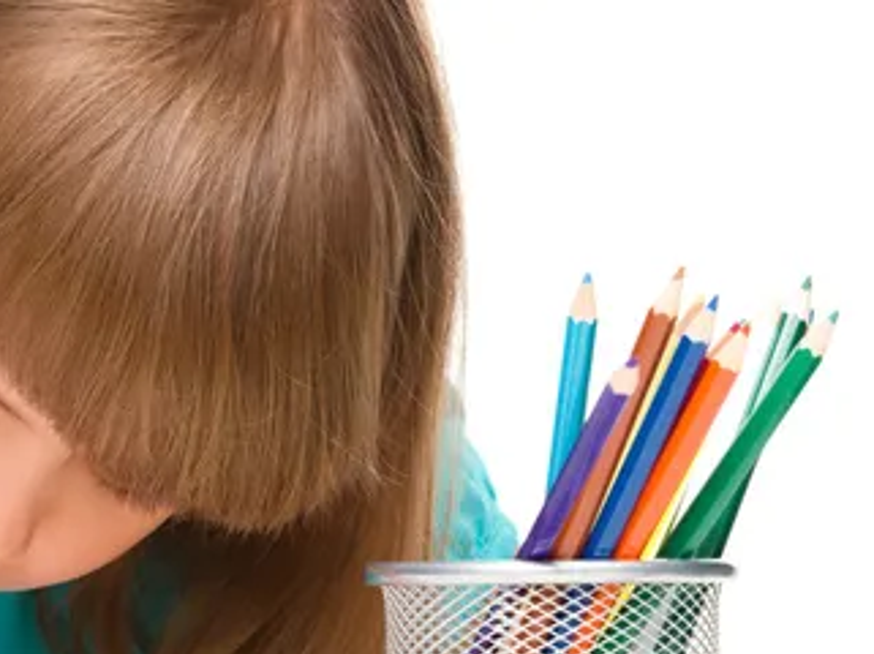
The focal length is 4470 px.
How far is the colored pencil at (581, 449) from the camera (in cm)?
108.3
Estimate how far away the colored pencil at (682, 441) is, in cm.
108.3
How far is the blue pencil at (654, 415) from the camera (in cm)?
108.2
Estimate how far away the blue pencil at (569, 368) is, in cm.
109.6
